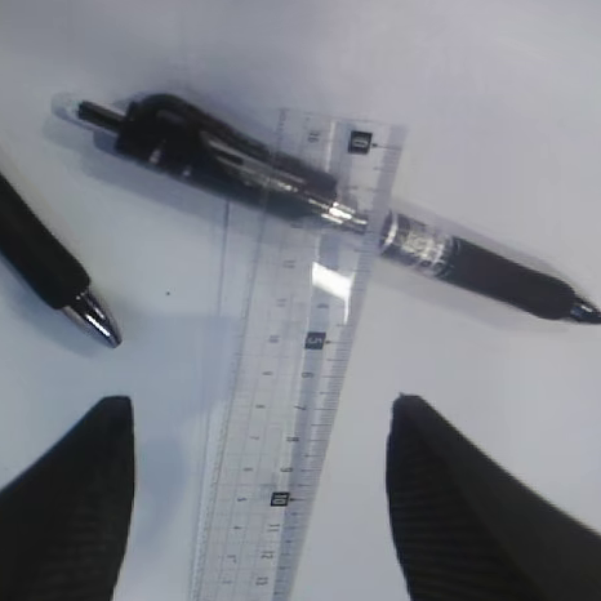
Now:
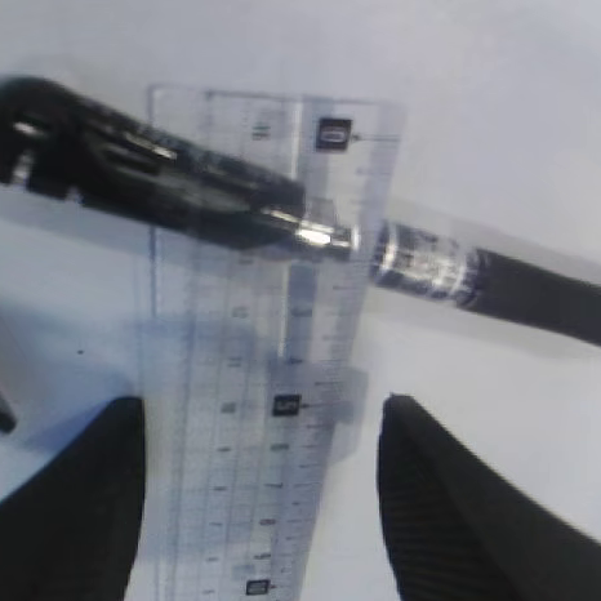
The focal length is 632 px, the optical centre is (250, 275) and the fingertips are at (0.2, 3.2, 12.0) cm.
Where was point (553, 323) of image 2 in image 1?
[504, 295]
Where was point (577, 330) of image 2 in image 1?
[521, 302]
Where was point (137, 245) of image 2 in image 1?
[215, 216]
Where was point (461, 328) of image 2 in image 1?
[437, 296]
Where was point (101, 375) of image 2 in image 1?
[181, 311]
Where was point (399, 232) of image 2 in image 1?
[399, 218]
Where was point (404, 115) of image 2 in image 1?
[407, 132]
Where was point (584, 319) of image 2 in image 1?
[527, 293]
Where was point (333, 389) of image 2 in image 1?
[348, 330]
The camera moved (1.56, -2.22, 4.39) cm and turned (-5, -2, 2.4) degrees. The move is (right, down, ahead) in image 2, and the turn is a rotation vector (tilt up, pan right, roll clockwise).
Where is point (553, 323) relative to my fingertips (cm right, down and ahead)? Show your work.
Match in image 1: (504, 295)
Lens distortion: small
Without the rotation = (504, 295) rotated by (5, 2, -2.4) degrees = (530, 228)
Shift in y = 228 - 323 = -95 px
Pixels from centre = 228 - 275 = -47 px
Depth = (focal length · move down - pixels from centre · move ahead) / shift = (632 · (-2.22) - (-47) · 4.39) / (-95) = (-1403.04 - (-206.33)) / (-95) = -1196.71 / (-95) = 12.6 cm
Right of the camera = (x - centre x) · depth / focal length = (553 - 250) · 12.6 / 632 = 6.0 cm
Down from the camera = (y - centre y) · depth / focal length = (323 - 275) · 12.6 / 632 = 1.0 cm
From the fingertips = (right, down, depth) - fingertips = (6.0, 1.0, 12.6) - (0.2, 3.2, 12.0) = (5.8, -2.2, 0.6) cm
Between the fingers? no
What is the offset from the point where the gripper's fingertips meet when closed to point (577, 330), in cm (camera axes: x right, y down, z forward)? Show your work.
Match in image 1: (521, 302)
Lens distortion: small
Without the rotation = (521, 302) rotated by (5, 2, -2.4) degrees = (548, 235)
Shift in y = 235 - 330 = -95 px
Pixels from centre = 235 - 275 = -40 px
Depth = (focal length · move down - pixels from centre · move ahead) / shift = (632 · (-2.22) - (-40) · 4.39) / (-95) = (-1403.04 - (-175.6)) / (-95) = -1227.44 / (-95) = 12.9 cm
Right of the camera = (x - centre x) · depth / focal length = (577 - 250) · 12.9 / 632 = 6.7 cm
Down from the camera = (y - centre y) · depth / focal length = (330 - 275) · 12.9 / 632 = 1.1 cm
From the fingertips = (right, down, depth) - fingertips = (6.7, 1.1, 12.9) - (0.2, 3.2, 12.0) = (6.5, -2.1, 0.9) cm
Between the fingers? no
